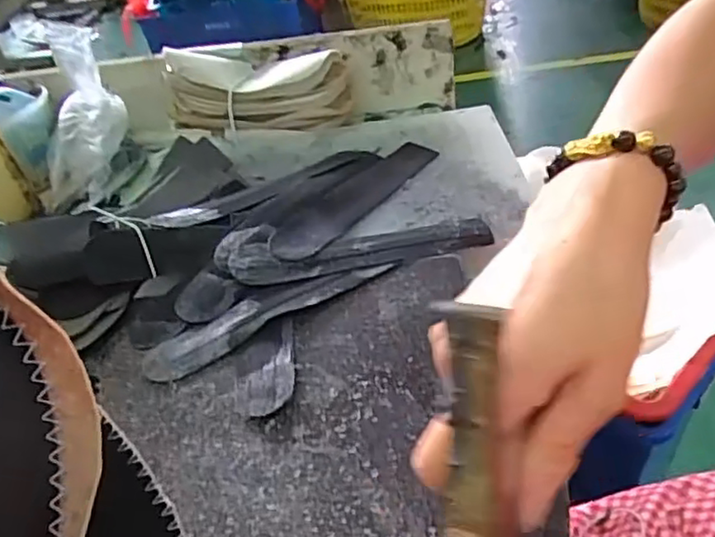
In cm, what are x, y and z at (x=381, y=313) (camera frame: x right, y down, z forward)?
(1.5, 2.8, 39.8)

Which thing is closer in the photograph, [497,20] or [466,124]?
[466,124]

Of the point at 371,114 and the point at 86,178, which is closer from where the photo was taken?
the point at 86,178

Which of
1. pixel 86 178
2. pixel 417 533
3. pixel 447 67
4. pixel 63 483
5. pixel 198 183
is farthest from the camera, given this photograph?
pixel 447 67

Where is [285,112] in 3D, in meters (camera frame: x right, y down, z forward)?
(-0.064, -0.139, 0.574)

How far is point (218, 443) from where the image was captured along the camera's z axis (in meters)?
0.342

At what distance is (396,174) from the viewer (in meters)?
0.512

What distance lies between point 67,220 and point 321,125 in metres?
0.237

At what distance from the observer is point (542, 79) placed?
7.382ft

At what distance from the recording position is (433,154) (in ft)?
1.726

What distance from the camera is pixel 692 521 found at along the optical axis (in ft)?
1.197

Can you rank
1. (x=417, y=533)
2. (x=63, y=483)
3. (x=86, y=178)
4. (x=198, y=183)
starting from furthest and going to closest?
1. (x=86, y=178)
2. (x=198, y=183)
3. (x=417, y=533)
4. (x=63, y=483)

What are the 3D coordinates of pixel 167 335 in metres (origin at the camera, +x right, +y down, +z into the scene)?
(-0.119, 0.042, 0.403)

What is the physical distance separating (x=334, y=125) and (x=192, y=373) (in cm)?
29.4

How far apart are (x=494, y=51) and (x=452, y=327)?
2.447m

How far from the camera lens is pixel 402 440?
328 millimetres

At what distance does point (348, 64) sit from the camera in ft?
2.005

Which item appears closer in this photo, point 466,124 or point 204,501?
point 204,501

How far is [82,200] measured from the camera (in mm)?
553

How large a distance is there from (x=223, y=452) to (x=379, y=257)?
164mm

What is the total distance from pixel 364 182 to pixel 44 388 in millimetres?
347

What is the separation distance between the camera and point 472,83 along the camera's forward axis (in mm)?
2243

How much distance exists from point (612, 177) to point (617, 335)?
64mm
